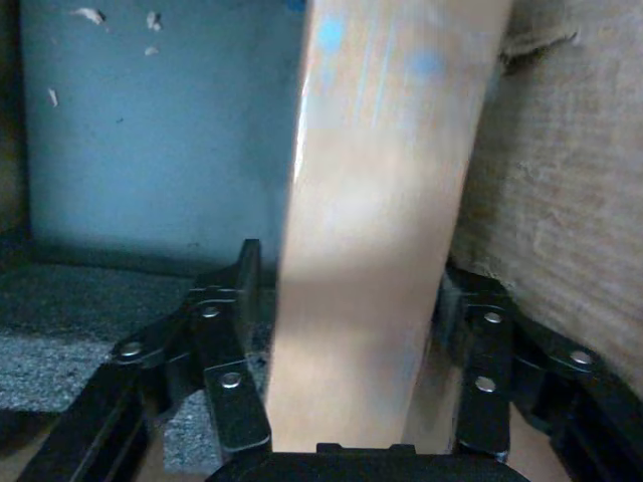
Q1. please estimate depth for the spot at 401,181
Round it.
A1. Around 0.12 m.

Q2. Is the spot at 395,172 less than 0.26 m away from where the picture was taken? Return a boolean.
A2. True

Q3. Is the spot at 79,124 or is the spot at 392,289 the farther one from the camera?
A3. The spot at 79,124.

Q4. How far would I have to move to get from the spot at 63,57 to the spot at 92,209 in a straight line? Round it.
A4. Around 0.08 m.

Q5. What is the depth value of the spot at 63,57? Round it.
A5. Around 0.24 m.

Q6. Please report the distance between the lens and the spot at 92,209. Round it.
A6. Around 0.26 m.

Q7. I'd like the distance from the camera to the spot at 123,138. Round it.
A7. Around 0.25 m.

